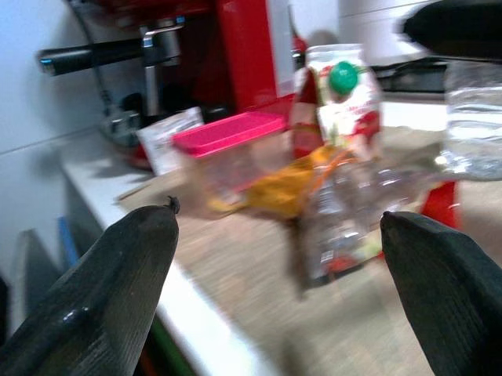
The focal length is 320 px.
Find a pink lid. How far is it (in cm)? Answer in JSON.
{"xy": [227, 145], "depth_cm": 24.1}
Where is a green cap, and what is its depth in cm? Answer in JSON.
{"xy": [343, 77], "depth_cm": 27.5}
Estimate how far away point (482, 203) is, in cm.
23.0
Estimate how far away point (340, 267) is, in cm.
17.0
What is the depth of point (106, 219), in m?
0.30
